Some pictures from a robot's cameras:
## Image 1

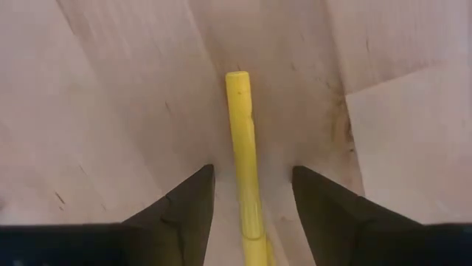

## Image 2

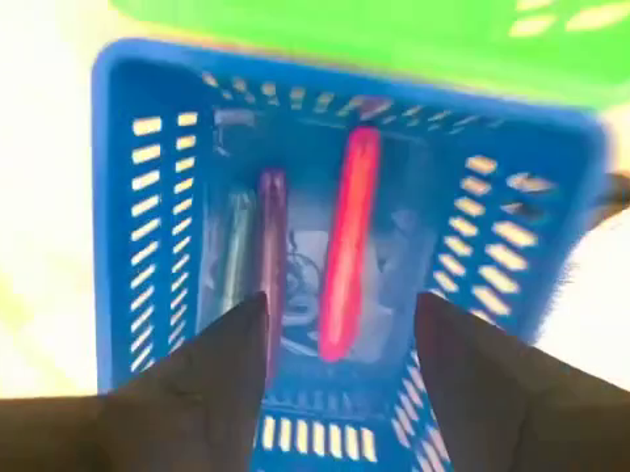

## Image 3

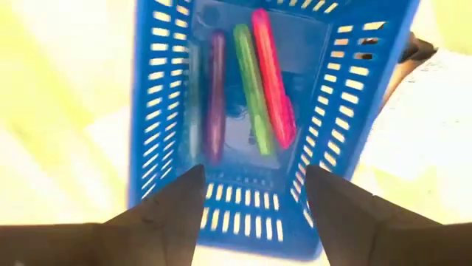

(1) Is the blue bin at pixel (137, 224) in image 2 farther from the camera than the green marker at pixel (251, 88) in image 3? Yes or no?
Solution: No.
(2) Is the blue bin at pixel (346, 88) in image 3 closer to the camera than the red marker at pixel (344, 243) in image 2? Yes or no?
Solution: Yes.
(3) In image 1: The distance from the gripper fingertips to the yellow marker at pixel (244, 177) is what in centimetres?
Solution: Roughly 0.8 centimetres.
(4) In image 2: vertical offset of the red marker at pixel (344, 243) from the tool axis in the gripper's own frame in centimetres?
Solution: Up by 0.1 centimetres.
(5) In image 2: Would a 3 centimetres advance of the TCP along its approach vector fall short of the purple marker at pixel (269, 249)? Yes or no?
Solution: Yes.
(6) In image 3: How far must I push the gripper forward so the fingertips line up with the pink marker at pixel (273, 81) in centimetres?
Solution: Roughly 6.0 centimetres.
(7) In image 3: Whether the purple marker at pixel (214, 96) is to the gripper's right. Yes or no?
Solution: No.
